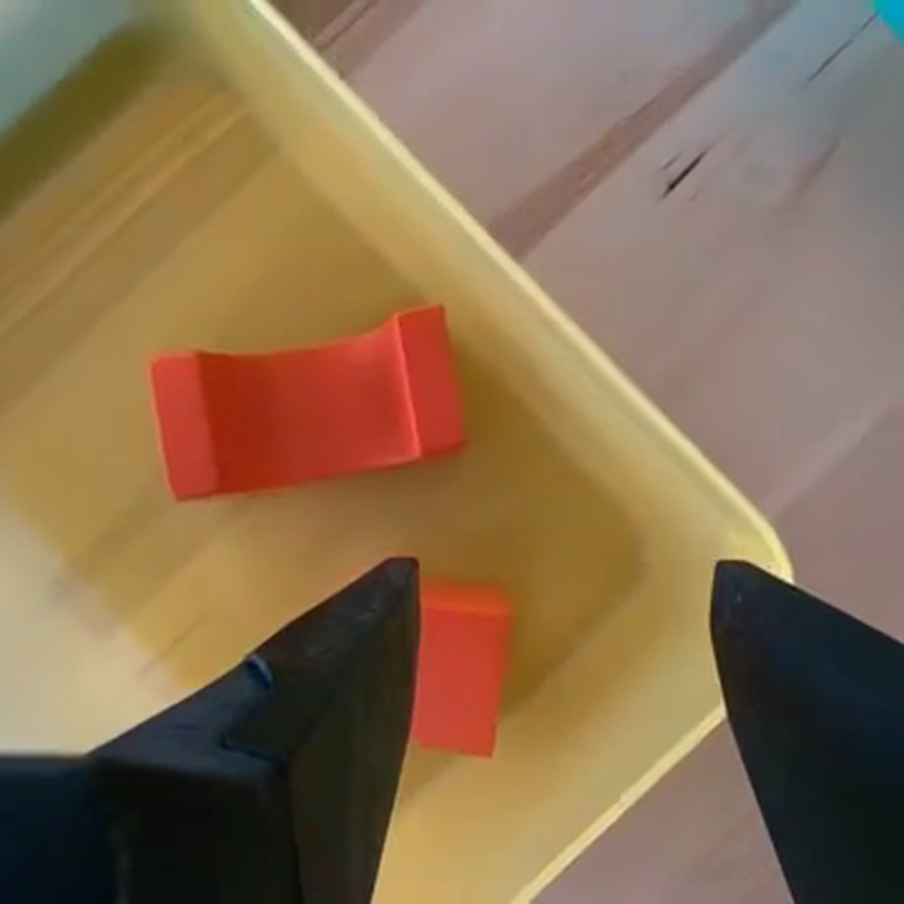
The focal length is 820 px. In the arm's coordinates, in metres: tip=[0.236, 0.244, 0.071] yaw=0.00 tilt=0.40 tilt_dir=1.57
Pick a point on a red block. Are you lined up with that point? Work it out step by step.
Red block: at (302, 415)
Spot straight below the gripper: (550, 558)
Offset right in the image: about -0.052 m
Offset up in the image: about 0.032 m
Image right, in the arm's axes = (cos(yaw), sin(yaw)) = (cos(0.00), sin(0.00)) = (1.000, 0.000)
Image up, in the arm's axes = (-sin(yaw), cos(yaw)) = (0.000, 1.000)
Move = offset right * image right + offset up * image up = -0.052 * (1.000, 0.000) + 0.032 * (0.000, 1.000) = (-0.052, 0.032) m
New position = tip + move = (0.236, 0.244) + (-0.052, 0.032) = (0.184, 0.276) m
Length of the move = sqrt((-0.052)^2 + 0.032^2) = 0.061 m
Lined up (within 0.02 m)? 0.061 >= 0.02, so no
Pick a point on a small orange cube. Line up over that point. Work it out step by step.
Small orange cube: at (463, 654)
Spot straight below the gripper: (550, 558)
Offset right in the image: about -0.019 m
Offset up in the image: about -0.017 m
Image right, in the arm's axes = (cos(yaw), sin(yaw)) = (cos(0.00), sin(0.00)) = (1.000, 0.000)
Image up, in the arm's axes = (-sin(yaw), cos(yaw)) = (0.000, 1.000)
Move = offset right * image right + offset up * image up = -0.019 * (1.000, 0.000) + (-0.017) * (0.000, 1.000) = (-0.019, -0.017) m
New position = tip + move = (0.236, 0.244) + (-0.019, -0.017) = (0.217, 0.227) m
Length of the move = sqrt((-0.019)^2 + (-0.017)^2) = 0.025 m
Lined up before the move (within 0.02 m)? 0.025 >= 0.02, so no
